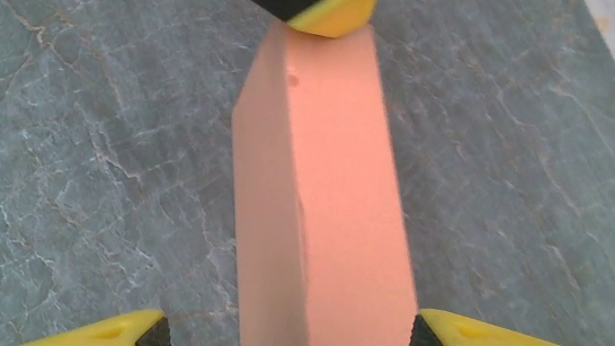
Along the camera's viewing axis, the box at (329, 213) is 150 mm out.
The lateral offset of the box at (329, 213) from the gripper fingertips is 13 mm right.
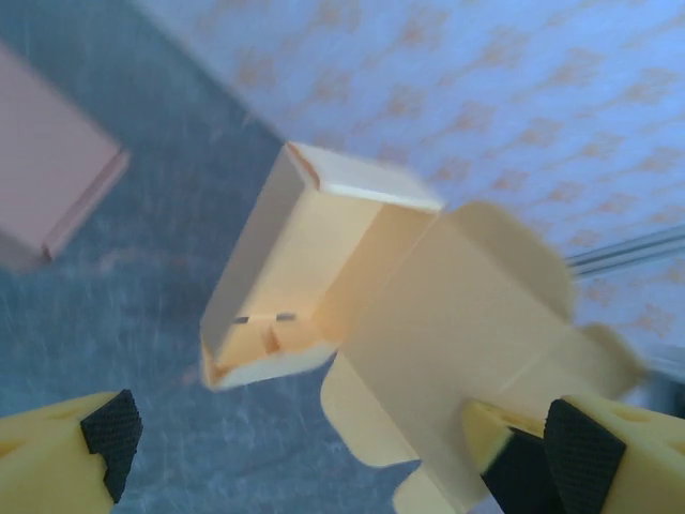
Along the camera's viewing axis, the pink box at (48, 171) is 265 mm out.
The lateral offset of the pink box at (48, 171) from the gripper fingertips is 187 mm left.
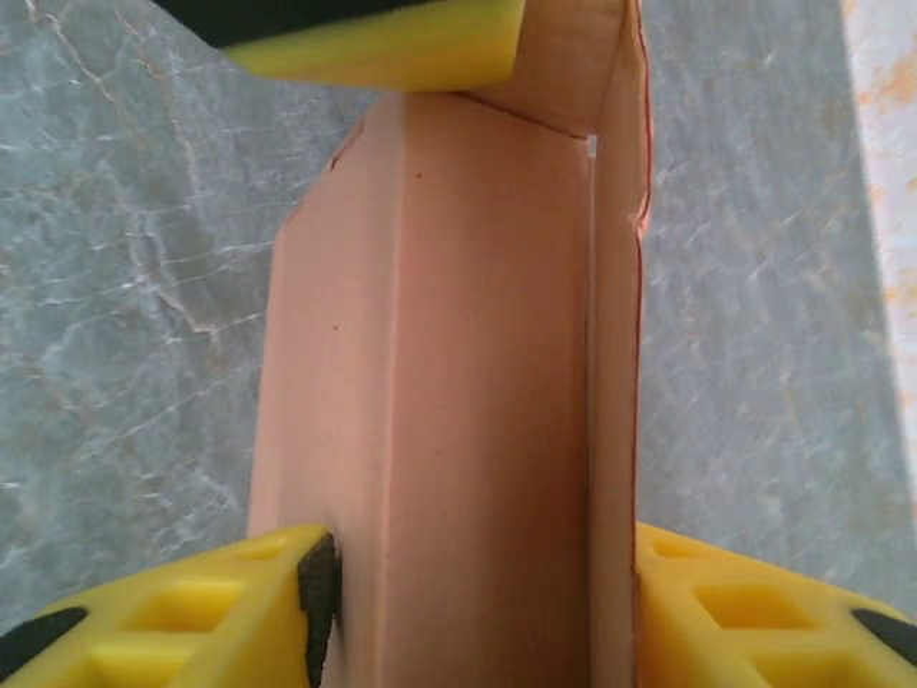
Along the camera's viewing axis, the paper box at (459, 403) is 84 mm out.
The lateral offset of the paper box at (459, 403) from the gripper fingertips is 1 mm left.
